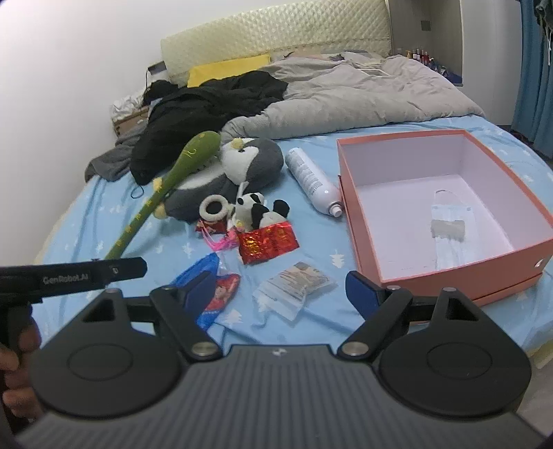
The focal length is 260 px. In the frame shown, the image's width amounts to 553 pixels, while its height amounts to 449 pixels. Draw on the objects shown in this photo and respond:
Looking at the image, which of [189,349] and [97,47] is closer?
[189,349]

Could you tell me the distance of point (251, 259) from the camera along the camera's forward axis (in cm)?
42.8

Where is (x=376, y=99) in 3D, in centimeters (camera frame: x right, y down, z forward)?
(29.6, -35.7, 70.2)

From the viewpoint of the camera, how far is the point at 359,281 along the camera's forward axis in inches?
4.41

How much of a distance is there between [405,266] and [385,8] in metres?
2.027

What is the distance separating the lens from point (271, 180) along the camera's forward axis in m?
0.576

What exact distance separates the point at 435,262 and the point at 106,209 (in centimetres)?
87.6

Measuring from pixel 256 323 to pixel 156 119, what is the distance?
73.2cm

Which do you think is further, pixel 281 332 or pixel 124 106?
pixel 124 106

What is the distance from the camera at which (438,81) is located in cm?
88.5

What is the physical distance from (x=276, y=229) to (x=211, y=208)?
15.7 centimetres

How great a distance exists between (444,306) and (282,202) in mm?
423

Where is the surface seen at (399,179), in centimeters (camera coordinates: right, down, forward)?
(26.2, -7.7, 52.4)

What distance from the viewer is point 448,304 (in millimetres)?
70

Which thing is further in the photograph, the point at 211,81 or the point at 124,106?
the point at 124,106

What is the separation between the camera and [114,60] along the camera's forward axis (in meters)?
1.499

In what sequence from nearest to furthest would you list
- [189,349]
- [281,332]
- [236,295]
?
[189,349], [281,332], [236,295]

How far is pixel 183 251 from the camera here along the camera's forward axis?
48.9 cm

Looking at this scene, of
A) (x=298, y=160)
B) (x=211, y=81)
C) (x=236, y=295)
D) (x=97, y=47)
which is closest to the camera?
(x=236, y=295)

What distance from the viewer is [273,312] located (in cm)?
34.6

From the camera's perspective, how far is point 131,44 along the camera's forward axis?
1.552 metres

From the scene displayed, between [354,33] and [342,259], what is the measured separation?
6.127ft

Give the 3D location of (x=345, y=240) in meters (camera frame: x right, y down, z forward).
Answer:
(0.112, 0.046, 0.436)
